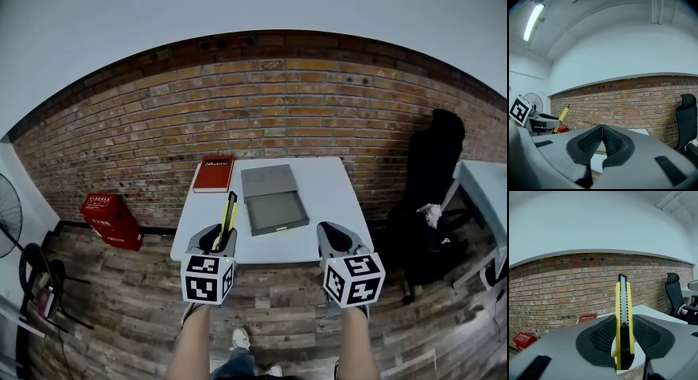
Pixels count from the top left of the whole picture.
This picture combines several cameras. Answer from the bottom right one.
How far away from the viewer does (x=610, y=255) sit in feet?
2.42

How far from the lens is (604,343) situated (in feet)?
0.25

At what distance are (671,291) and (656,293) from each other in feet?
0.71

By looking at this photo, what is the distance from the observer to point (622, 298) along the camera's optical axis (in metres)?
0.11

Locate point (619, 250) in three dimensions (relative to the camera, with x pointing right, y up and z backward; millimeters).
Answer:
(143, 354, -624)

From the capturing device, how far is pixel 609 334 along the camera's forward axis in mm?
89

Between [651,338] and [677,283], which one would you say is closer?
[651,338]

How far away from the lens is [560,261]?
68.4cm

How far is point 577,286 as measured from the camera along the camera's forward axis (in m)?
0.71

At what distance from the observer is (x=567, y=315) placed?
2.292 feet

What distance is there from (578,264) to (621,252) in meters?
0.47

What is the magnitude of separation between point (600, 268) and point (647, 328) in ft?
2.34

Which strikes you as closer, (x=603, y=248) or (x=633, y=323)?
(x=633, y=323)

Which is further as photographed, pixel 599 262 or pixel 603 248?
pixel 599 262

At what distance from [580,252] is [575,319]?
68.3cm

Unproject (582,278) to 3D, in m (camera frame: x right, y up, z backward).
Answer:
(-0.212, 0.075, -0.715)

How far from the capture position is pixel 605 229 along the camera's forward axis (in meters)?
0.58
